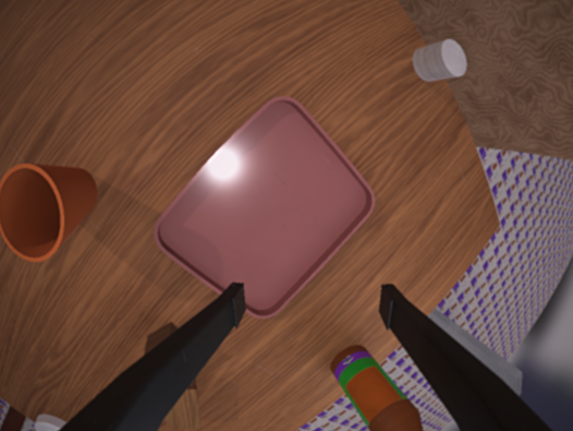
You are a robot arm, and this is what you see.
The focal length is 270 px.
which nearer the cup at <39, 210> or the spot at <190, 45>:
The cup at <39, 210>
estimated 3D distance, the tray at <267, 208> to the cylinder at <439, 61>:
23.9 cm
closest between the cylinder at <439, 61> and the spot at <268, 418>:
The cylinder at <439, 61>
dist the cup at <39, 210> to the bottle at <381, 405>:
38.3 cm
